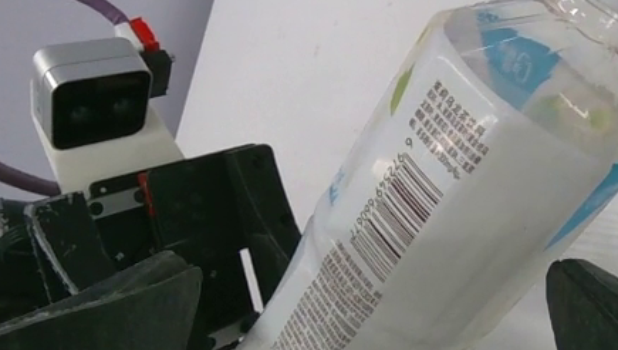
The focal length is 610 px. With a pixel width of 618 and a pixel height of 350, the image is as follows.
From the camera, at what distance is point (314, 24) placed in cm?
67.8

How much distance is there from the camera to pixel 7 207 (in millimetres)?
330

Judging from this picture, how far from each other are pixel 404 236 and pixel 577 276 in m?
0.041

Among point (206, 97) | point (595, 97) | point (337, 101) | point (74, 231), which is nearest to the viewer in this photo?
point (595, 97)

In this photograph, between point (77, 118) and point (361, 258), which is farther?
point (77, 118)

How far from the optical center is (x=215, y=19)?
0.862 m

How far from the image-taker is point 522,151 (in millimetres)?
125

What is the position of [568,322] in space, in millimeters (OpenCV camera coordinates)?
(56, 32, 126)

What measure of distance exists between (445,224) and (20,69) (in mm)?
751

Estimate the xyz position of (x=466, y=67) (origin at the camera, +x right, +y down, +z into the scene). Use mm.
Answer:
(34, -23, 129)

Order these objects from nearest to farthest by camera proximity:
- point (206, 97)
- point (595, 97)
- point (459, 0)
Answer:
point (595, 97)
point (459, 0)
point (206, 97)

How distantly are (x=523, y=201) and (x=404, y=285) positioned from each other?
0.037 meters

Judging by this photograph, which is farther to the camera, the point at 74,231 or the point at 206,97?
the point at 206,97

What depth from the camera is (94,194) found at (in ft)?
0.929

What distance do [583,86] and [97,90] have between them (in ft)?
0.665

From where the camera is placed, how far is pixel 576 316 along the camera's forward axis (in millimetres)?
122

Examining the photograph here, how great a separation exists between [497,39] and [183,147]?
28.81 inches

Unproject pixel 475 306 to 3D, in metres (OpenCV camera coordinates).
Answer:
(0.042, 0.033, 0.151)

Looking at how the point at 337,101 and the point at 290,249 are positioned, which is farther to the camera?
the point at 337,101

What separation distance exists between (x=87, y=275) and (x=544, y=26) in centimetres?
19.3

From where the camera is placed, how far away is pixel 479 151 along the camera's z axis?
0.421ft

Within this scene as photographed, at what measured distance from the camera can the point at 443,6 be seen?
53.4 centimetres

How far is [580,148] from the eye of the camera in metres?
0.125
